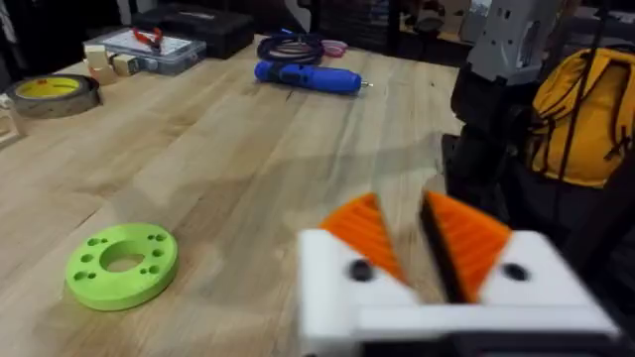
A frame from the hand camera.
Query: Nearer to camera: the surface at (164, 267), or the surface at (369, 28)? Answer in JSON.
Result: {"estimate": "surface at (164, 267)"}
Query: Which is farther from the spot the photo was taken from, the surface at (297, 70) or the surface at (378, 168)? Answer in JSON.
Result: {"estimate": "surface at (297, 70)"}
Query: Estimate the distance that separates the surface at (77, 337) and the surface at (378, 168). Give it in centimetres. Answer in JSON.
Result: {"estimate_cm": 38.1}
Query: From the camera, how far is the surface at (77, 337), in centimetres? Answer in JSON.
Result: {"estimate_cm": 27.7}
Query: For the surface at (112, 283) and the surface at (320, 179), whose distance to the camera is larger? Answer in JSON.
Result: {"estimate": "surface at (320, 179)"}
